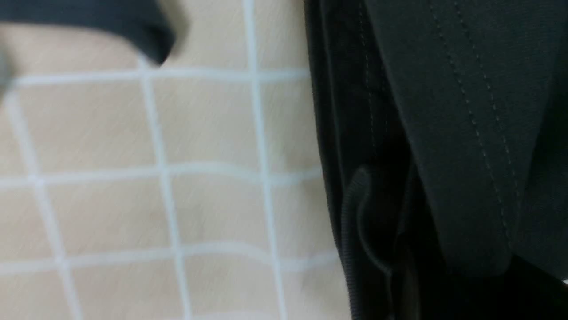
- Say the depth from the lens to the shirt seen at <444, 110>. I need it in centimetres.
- 10.7 centimetres
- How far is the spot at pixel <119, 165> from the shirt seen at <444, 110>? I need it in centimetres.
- 11.6 centimetres
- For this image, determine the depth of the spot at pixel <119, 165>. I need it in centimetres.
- 15.3 centimetres
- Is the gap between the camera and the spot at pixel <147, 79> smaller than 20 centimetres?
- Yep
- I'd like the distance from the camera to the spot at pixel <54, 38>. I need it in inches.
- 5.3 inches
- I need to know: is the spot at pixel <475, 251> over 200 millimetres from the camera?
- Nope
